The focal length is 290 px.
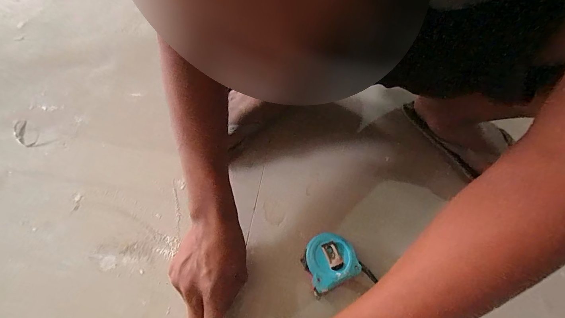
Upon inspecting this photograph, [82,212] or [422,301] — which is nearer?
[422,301]

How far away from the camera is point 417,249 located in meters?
0.250

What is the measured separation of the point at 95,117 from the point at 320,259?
1.493ft

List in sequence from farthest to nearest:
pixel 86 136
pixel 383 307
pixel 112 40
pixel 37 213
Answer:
1. pixel 112 40
2. pixel 86 136
3. pixel 37 213
4. pixel 383 307

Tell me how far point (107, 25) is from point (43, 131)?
0.328m

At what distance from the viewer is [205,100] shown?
36.4 cm

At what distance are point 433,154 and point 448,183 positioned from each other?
5.9 cm

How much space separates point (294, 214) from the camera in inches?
16.96

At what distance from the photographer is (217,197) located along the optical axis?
0.348 meters

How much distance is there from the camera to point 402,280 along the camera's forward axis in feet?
0.819

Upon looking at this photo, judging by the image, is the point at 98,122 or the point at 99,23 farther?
the point at 99,23

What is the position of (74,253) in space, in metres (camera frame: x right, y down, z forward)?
(-0.277, 0.126, 0.386)

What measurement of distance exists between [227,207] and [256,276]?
0.102m

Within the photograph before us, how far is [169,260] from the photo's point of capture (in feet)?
1.266

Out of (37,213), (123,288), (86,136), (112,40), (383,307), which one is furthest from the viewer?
(112,40)

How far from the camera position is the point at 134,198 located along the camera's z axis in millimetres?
433

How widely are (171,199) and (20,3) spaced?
703 mm

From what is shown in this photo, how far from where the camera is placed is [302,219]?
0.429m

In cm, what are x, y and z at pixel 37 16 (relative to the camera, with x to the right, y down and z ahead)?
(-58.3, -33.8, 69.0)

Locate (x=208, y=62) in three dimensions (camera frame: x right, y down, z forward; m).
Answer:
(-0.094, -0.122, 0.369)

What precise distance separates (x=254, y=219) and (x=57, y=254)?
10.37 inches

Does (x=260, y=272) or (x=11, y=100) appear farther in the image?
(x=11, y=100)

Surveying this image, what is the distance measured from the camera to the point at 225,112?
38.3 centimetres
